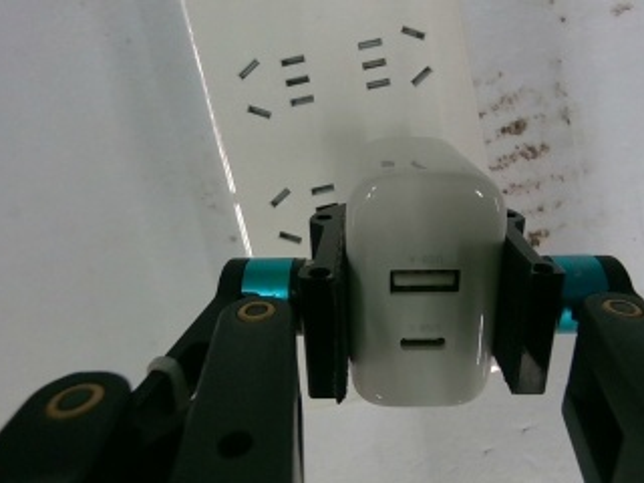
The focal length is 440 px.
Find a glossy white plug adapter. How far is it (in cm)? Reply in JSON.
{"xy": [425, 206], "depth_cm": 8.7}
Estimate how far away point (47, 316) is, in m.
0.176
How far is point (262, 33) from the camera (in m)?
0.137
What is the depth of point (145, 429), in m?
0.060
